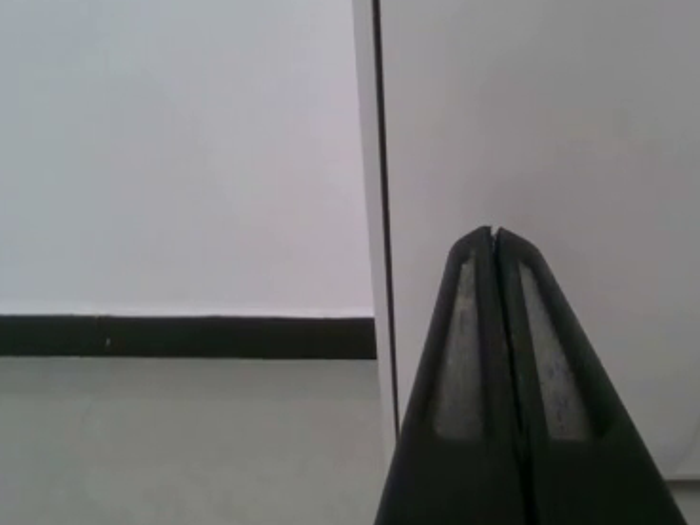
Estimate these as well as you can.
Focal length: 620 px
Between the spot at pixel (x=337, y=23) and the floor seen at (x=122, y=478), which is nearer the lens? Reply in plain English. The spot at pixel (x=337, y=23) is closer.
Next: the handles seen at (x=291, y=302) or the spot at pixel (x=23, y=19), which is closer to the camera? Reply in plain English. I don't see the handles anywhere in the frame.
